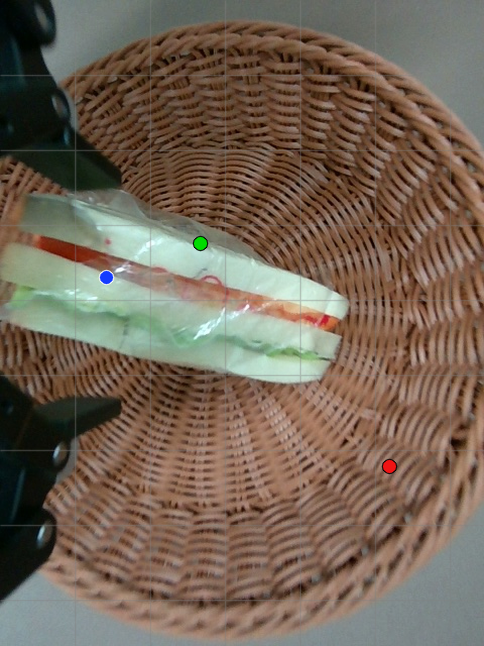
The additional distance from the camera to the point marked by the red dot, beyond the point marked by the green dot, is 1.5 inches.
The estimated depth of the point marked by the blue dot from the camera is 5.1 inches.
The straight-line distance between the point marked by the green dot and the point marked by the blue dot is 1.5 inches.
